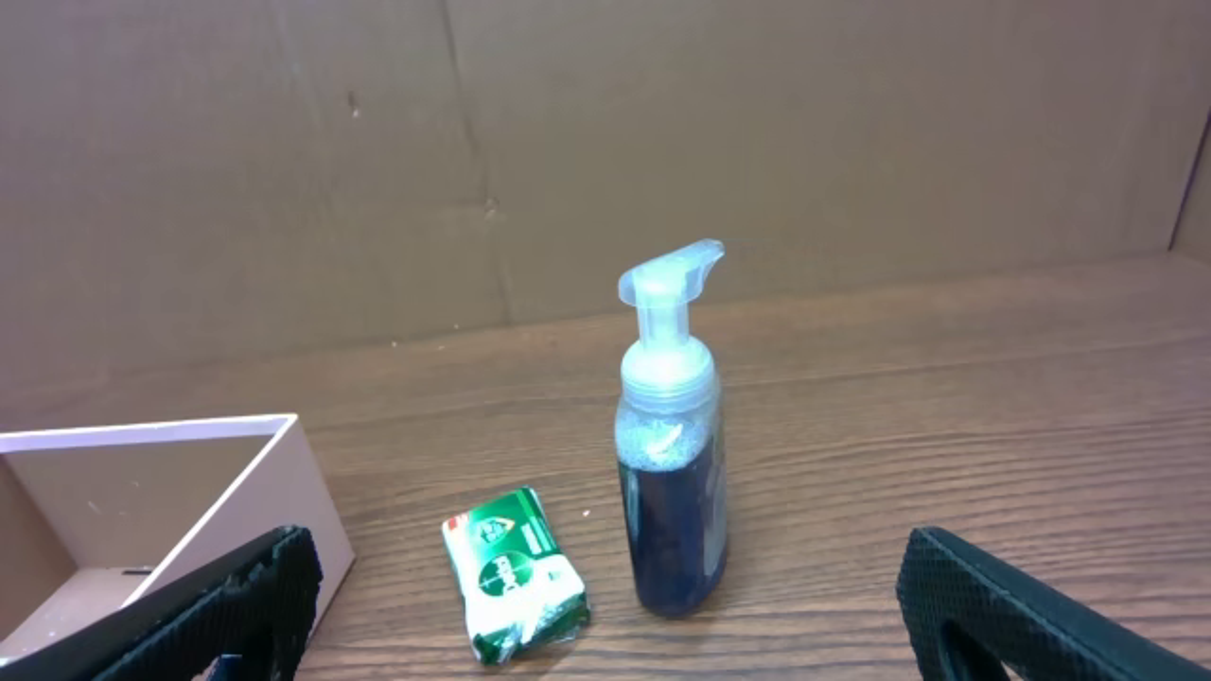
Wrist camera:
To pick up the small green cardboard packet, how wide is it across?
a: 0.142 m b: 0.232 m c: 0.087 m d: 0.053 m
d

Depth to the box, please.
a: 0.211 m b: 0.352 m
b

